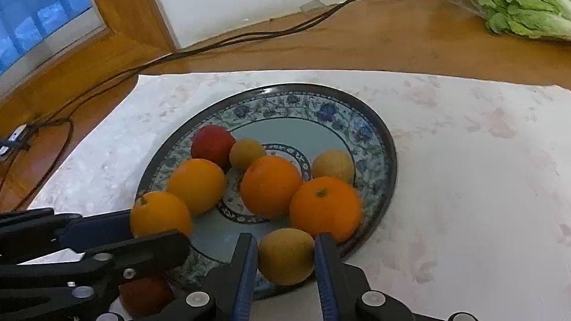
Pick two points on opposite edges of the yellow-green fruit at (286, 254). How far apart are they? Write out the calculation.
True size ≈ 2.4 cm
Opposite edges: (286, 228), (286, 285)
Apparent size = 285 − 228 = 57 px
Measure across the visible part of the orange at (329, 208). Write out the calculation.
True size ≈ 3.4 cm
Opposite edges: (295, 193), (360, 223)
Apparent size = √((360 − 295)² + (223 − 193)²) = 72 px
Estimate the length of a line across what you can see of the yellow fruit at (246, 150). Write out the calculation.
True size ≈ 2.2 cm
Opposite edges: (230, 163), (258, 142)
Apparent size = √((258 − 230)² + (163 − 142)²) = 35 px
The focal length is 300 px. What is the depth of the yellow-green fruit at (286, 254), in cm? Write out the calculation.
Depth = focal length × true size ÷ apparent size = 300 × 2.4 ÷ 57 = 12.6 cm
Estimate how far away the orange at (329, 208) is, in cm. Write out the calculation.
Depth = focal length × true size ÷ apparent size = 300 × 3.4 ÷ 72 = 14.2 cm
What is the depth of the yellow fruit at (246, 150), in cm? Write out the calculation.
Depth = focal length × true size ÷ apparent size = 300 × 2.2 ÷ 35 = 18.9 cm
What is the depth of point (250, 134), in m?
0.23
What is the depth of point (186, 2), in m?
0.42
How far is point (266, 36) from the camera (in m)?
0.39
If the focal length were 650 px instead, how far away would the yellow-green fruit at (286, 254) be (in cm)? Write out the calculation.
Depth = focal length × true size ÷ apparent size = 650 × 2.4 ÷ 57 = 27.4 cm
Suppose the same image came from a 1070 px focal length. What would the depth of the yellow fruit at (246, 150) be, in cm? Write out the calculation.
Depth = focal length × true size ÷ apparent size = 1070 × 2.2 ÷ 35 = 67.3 cm
